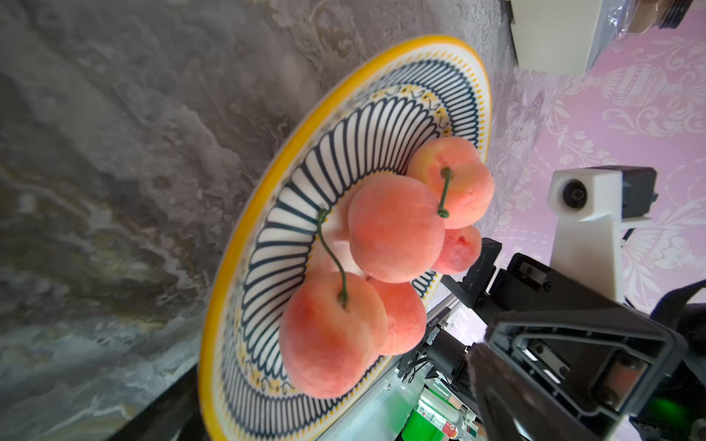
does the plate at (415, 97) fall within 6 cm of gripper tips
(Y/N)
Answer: N
